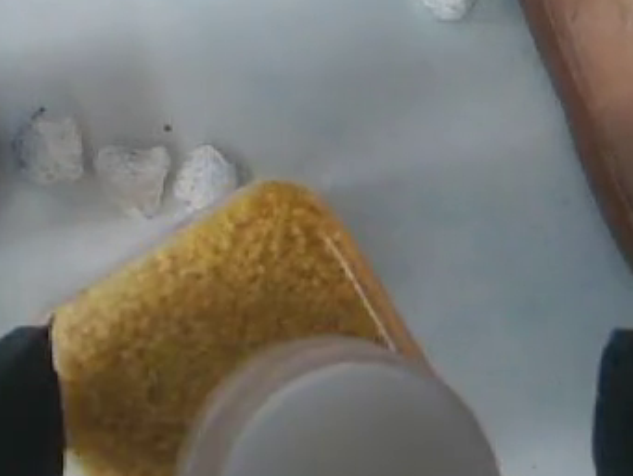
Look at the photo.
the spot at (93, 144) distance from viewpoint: 0.255 m
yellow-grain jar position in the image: (288, 304)
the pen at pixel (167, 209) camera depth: no pen in this image
